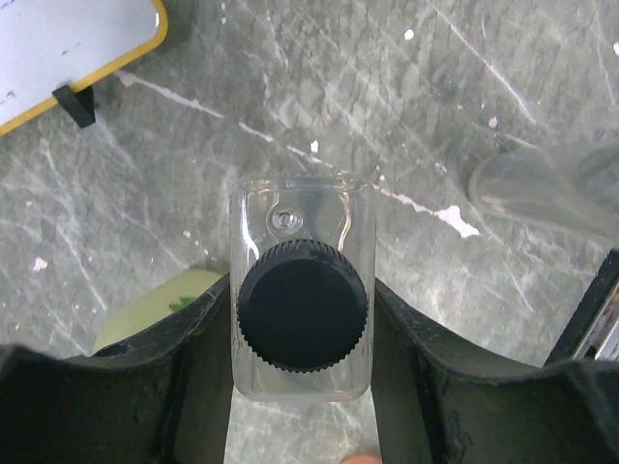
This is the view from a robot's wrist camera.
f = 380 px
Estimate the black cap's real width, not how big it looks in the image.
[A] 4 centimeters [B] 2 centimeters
[A]
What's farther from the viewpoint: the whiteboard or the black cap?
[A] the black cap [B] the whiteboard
[B]
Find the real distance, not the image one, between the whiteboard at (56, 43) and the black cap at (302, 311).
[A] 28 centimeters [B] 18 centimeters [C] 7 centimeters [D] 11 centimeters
[A]
